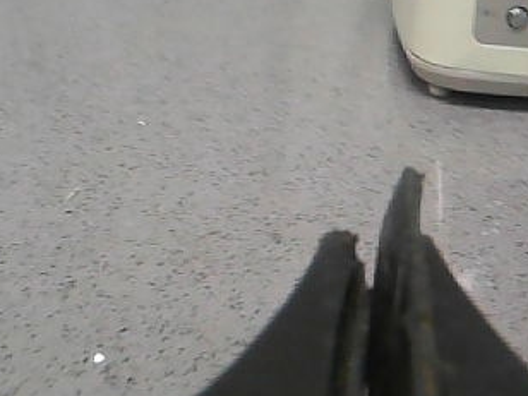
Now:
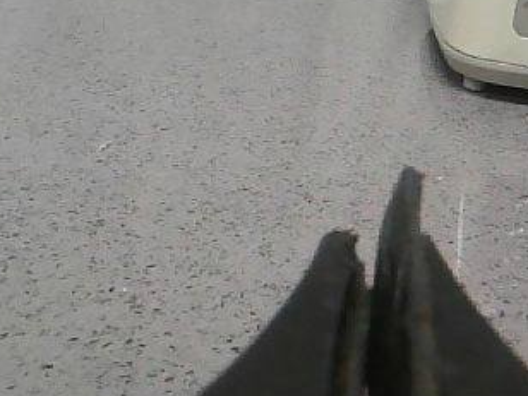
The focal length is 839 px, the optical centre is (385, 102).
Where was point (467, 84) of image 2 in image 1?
[432, 91]
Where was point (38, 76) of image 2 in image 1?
[2, 115]
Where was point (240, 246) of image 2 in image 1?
[209, 301]
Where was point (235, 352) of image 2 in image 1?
out of view
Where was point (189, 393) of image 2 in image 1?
out of view
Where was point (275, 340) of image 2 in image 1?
on the gripper
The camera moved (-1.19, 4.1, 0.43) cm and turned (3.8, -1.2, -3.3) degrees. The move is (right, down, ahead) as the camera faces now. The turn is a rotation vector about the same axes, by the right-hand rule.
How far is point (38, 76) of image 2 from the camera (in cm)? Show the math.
Same point in image 1: (2, 115)
Lens distortion: small
Without the rotation = (2, 115) rotated by (-3.8, 1.2, 3.3) degrees = (20, 149)
Parallax in y = 149 - 76 = 73 px
Pixels from centre = 149 - 102 = 47 px
Depth = (focal length · move down - pixels from centre · move ahead) / parallax = (839 · 4.1 - 47 · 0.43) / 73 = (3439.9 - 20.21) / 73 = 3419.69 / 73 = 46.8 cm
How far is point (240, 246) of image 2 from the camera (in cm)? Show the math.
Same point in image 1: (209, 301)
Lens distortion: small
Without the rotation = (209, 301) rotated by (-3.8, 1.2, 3.3) degrees = (211, 350)
Parallax in y = 350 - 246 = 104 px
Pixels from centre = 350 - 102 = 248 px
Depth = (focal length · move down - pixels from centre · move ahead) / parallax = (839 · 4.1 - 248 · 0.43) / 104 = (3439.9 - 106.64) / 104 = 3333.26 / 104 = 32.1 cm
